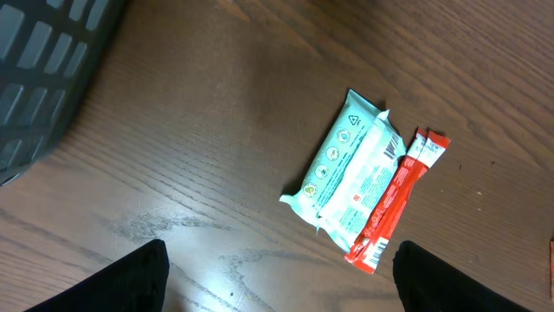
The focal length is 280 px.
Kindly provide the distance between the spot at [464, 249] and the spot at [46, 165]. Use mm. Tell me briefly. About 422 mm.
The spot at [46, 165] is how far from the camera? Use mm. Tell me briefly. It's 245 mm away.
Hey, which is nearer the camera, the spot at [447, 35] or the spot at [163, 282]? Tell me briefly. The spot at [163, 282] is closest.
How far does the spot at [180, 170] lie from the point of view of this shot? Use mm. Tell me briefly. It's 259 mm away.
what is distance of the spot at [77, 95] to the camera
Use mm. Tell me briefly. I'd say 231 mm.
